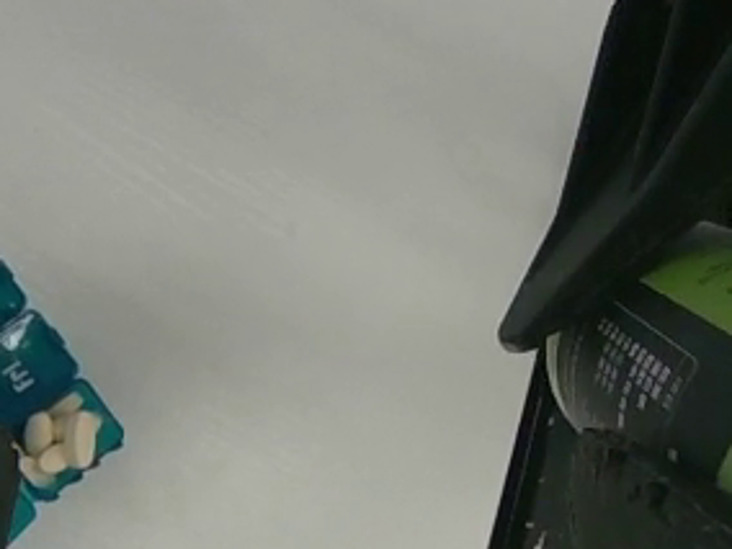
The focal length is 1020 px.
The spot at pixel <16, 547> is how far from the camera in cm? Number only.
Answer: 33.4
Range to the spot at pixel <485, 6> in cm? Number only.
Answer: 54.7
Tell me which of the spot at pixel <380, 351> and the spot at pixel <537, 228> is more distant from the lens.
Answer: spot at pixel <537, 228>
For this image, determine the depth of the spot at pixel <60, 50>. In cm, please. Number only.
Answer: 39.8
How much distance separates the camera from the spot at pixel <16, 96> in cm? Number only.
Answer: 38.2
Report the point-to-point distance between the spot at pixel <537, 228> and the spot at pixel <485, 6>. In cm, please. Number only.
Answer: 12.4
depth from camera for the spot at pixel <76, 161>
In cm, please. Number only.
Answer: 38.8
